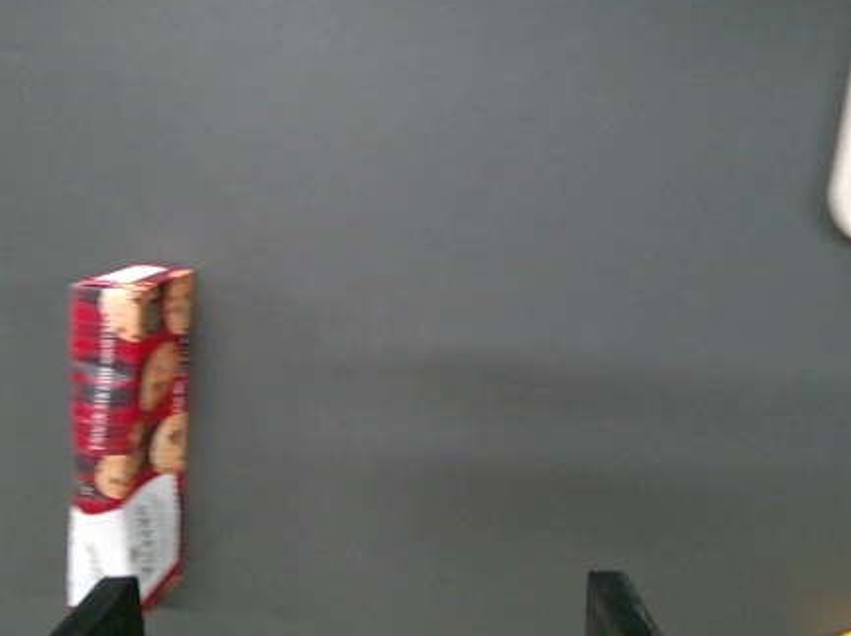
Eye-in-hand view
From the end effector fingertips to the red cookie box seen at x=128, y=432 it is 0.330m.
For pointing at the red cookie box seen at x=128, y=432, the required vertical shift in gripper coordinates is down.
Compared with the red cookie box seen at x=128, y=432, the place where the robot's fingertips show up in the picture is lower.
